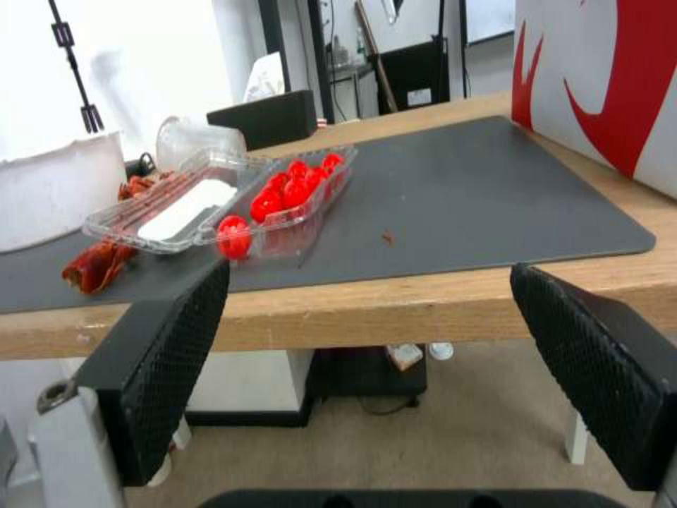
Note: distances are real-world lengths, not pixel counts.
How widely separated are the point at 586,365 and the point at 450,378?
1.200m

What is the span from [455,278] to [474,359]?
3.766 ft

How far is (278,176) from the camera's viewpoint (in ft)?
1.226

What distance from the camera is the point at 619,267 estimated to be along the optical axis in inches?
7.10

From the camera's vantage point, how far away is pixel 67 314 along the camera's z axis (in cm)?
28.2

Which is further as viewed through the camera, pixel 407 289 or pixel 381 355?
pixel 381 355

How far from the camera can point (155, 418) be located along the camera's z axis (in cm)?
7.6

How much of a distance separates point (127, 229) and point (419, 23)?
2626mm

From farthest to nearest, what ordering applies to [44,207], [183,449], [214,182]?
[183,449] > [44,207] > [214,182]

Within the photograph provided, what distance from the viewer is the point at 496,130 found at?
1.502 ft

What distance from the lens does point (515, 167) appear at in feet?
1.076

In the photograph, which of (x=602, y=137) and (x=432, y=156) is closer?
(x=602, y=137)

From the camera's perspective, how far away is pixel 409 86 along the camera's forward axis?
2.640 meters

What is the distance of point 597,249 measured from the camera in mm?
196

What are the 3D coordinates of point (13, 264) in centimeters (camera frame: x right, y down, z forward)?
(-41.3, 1.1, 42.7)

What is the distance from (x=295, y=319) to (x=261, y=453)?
3.407 feet

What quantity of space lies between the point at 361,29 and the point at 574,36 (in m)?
2.482

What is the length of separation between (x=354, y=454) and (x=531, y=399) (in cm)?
56.8

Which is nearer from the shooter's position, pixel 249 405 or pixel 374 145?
pixel 374 145

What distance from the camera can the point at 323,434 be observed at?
3.690 feet

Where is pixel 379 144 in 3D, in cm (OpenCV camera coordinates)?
(6.1, -12.8, 53.8)

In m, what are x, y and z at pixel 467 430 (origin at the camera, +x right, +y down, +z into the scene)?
(0.382, 0.401, 1.034)

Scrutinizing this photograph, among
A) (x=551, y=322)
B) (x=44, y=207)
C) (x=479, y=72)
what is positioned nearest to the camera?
(x=551, y=322)
